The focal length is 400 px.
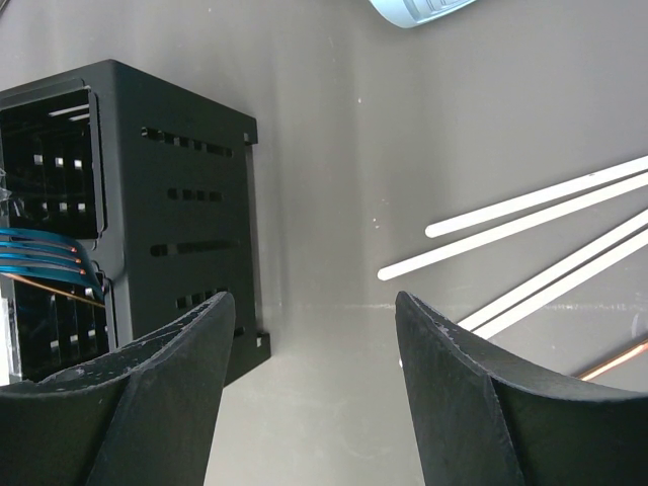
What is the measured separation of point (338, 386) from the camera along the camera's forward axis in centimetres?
29.7

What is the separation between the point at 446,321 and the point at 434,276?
0.518 feet

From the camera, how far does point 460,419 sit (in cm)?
8.2

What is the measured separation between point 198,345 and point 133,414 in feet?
0.12

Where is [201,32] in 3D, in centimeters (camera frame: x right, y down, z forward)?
(-10.0, -17.5, 32.2)

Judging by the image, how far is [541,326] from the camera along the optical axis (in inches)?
9.51

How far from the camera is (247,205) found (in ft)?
0.96

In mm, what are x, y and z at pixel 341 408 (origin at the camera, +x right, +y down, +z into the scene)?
(13, 122, 297)

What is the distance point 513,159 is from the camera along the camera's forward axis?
0.24 m

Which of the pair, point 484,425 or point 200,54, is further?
point 200,54

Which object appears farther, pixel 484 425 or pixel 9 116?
pixel 9 116

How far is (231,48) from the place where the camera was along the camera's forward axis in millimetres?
312

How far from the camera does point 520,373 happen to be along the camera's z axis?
76mm

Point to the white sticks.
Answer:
[539, 219]

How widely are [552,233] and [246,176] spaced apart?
8.13 inches

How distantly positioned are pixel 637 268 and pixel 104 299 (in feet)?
0.94

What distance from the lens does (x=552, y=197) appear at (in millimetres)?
234

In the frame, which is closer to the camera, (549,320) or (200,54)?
(549,320)
